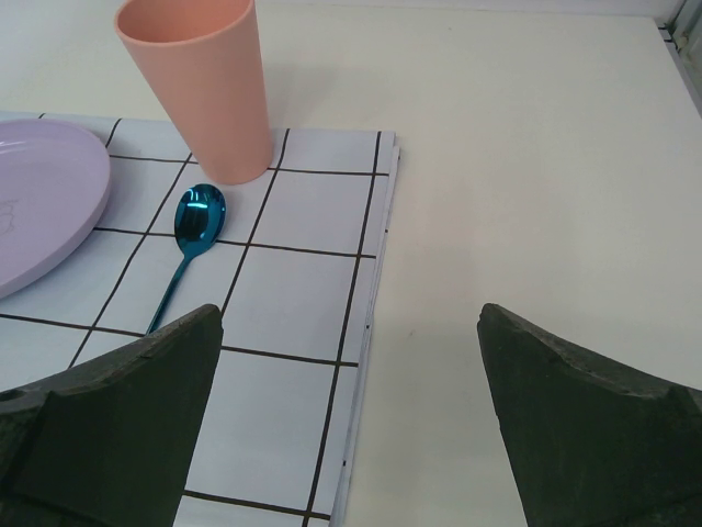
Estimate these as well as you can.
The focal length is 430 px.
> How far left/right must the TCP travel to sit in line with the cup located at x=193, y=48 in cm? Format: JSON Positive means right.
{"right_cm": -9.1}
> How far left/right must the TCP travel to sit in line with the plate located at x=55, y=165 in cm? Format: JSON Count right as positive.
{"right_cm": -25.9}
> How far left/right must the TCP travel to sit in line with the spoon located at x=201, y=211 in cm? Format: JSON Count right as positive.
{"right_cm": -10.7}
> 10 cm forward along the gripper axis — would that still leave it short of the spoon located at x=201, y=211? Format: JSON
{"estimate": true}
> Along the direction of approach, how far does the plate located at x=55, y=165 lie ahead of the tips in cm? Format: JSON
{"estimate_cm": 22.1}
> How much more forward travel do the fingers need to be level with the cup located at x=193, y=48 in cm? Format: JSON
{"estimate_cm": 17.3}
